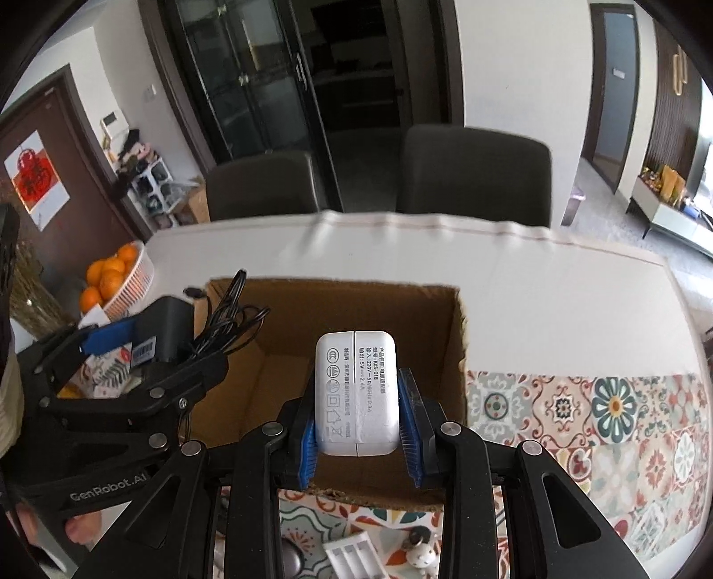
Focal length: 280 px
Which direction, right or left, would a robot push the white charger to get it to the white basket @ column 134, row 288?
(A) left (B) right
Answer:
(A) left
The cardboard box @ column 268, row 373 is fixed in place; which horizontal direction should the white basket @ column 134, row 288 be shifted to reach it?
(A) left (B) right
Answer:
(B) right
If someone dragged the white basket @ column 134, row 288 to the white charger, would that drag bring the object closer to the camera or farther from it?
(A) farther (B) closer
Answer:
(B) closer
When the cardboard box @ column 268, row 373 is moved over to the white charger, does it end up farther from the camera or closer to it?
(A) closer (B) farther
Answer:
(A) closer
